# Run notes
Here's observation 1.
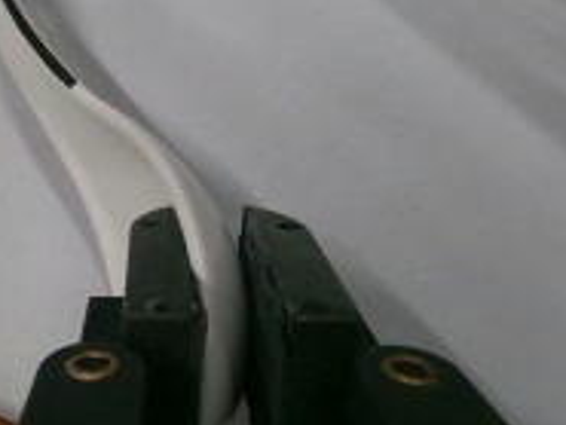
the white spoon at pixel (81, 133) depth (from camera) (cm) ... 11.8
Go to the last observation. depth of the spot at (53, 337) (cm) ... 11.7
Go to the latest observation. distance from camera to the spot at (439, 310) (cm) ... 12.1
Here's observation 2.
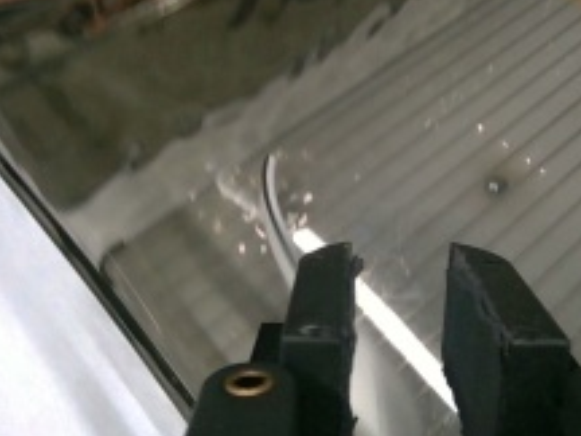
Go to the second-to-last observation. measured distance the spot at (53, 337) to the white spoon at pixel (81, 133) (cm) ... 3.8
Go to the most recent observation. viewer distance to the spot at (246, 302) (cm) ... 19.6
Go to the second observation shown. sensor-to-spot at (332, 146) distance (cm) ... 22.9
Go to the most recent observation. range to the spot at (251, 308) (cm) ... 19.4
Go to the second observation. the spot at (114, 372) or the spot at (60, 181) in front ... spot at (114, 372)
